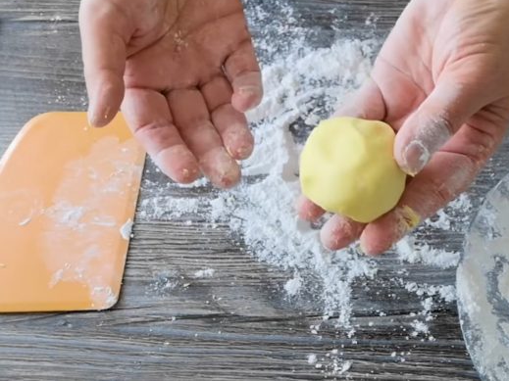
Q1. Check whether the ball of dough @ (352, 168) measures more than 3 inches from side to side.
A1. No.

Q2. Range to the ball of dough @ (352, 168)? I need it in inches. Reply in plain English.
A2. Its depth is about 23.0 inches.

